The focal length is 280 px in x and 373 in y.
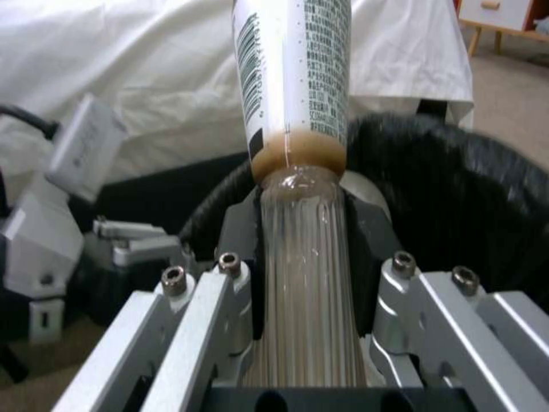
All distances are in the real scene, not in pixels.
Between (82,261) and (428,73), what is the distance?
0.542 metres

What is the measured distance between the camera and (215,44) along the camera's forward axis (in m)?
0.424

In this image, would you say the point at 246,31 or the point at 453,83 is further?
the point at 453,83

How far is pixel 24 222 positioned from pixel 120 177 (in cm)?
35.0

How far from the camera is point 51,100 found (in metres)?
0.385

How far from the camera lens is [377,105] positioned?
479 millimetres

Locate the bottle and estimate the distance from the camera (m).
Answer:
(297,114), 0.109 m

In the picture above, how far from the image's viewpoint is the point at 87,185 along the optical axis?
161 mm

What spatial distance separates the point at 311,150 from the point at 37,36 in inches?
17.85

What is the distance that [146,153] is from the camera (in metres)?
0.446

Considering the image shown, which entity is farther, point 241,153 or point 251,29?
point 241,153

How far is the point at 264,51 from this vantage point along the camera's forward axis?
11.7 cm

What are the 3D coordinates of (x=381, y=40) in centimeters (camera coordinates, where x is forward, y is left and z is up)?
(46.5, -17.6, 20.7)

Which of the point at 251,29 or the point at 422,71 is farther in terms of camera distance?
the point at 422,71

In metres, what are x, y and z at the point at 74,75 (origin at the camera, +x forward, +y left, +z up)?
(0.386, 0.283, 0.137)

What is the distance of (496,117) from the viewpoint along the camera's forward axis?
1.309 metres

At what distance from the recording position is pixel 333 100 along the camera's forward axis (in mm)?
116
